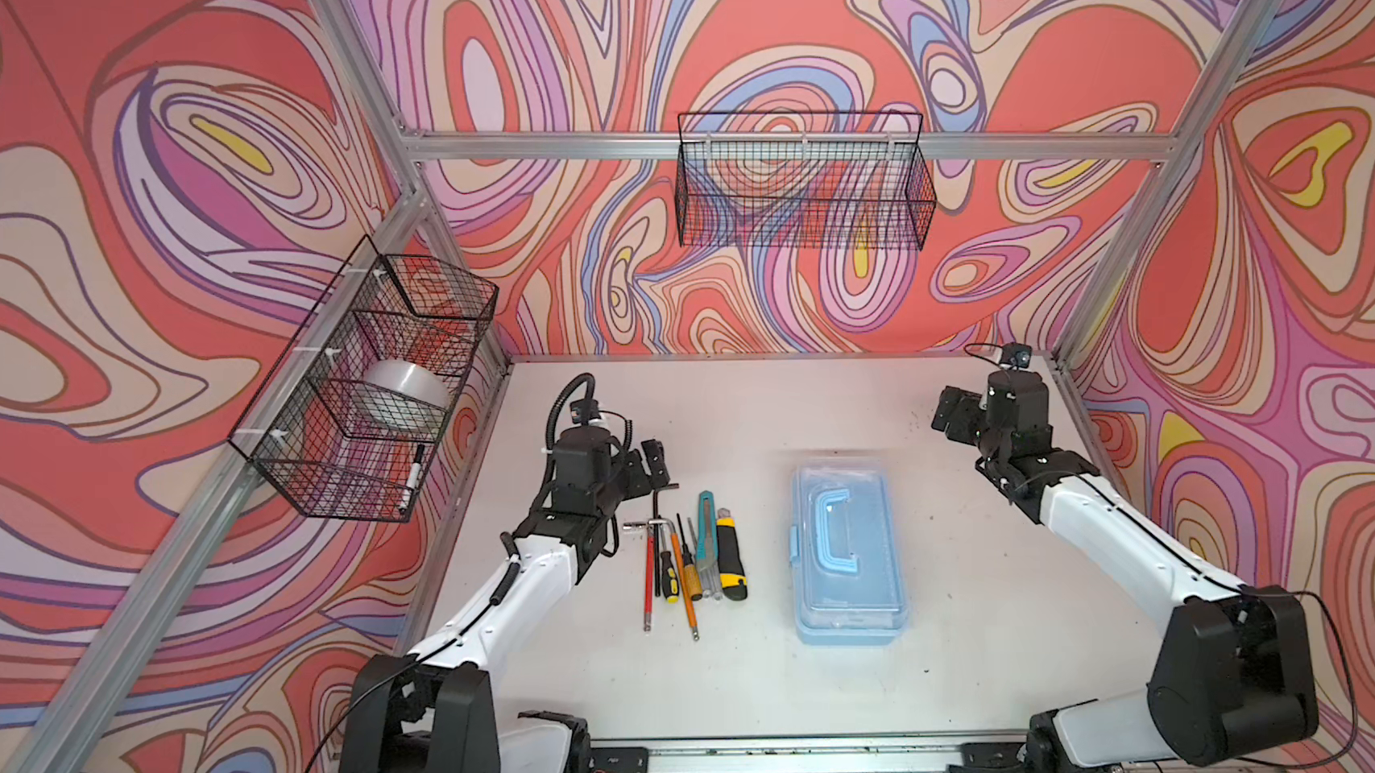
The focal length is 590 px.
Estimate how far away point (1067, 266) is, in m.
1.13
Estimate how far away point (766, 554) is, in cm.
95.2
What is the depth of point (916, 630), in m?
0.88
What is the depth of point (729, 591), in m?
0.90
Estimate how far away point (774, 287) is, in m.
1.16
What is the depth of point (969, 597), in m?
0.91
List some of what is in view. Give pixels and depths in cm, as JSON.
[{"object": "orange handled hex key", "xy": [672, 532], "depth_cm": 97.1}, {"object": "blue plastic tool box", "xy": [846, 563], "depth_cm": 81.1}, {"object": "red handled hex key", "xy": [649, 553], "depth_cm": 94.1}, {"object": "teal utility knife", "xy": [707, 514], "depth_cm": 98.4}, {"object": "clear tool box lid", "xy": [846, 555], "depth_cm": 81.5}, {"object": "yellow black utility knife", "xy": [731, 574], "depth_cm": 91.7}]
